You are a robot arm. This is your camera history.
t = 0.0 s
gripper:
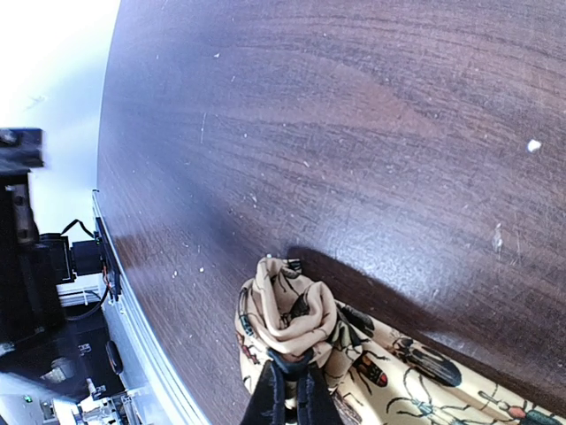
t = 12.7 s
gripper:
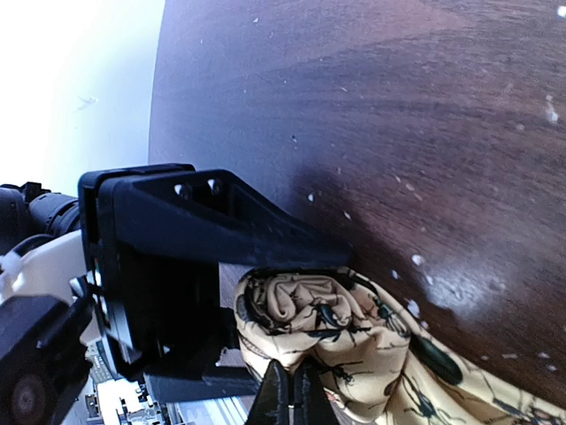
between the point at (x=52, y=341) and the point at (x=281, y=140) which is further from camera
The point at (x=281, y=140)
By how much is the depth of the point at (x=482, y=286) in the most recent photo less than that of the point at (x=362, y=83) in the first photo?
2.7 centimetres
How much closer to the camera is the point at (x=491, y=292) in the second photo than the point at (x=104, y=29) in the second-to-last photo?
38.3 centimetres
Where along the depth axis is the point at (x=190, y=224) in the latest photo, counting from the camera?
Roughly 9.0 centimetres
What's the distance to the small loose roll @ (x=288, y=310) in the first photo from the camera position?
Roughly 10.0 centimetres
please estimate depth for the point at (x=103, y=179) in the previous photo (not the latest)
Roughly 48.0 centimetres
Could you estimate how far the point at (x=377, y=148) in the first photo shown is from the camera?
Roughly 8.9 centimetres
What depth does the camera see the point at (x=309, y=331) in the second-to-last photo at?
Roughly 8.9 centimetres
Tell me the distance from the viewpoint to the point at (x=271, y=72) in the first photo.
Roughly 12.2 centimetres
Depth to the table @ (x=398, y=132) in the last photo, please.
Roughly 8.5 centimetres
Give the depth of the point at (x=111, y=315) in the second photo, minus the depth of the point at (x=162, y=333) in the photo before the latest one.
-17.2 centimetres
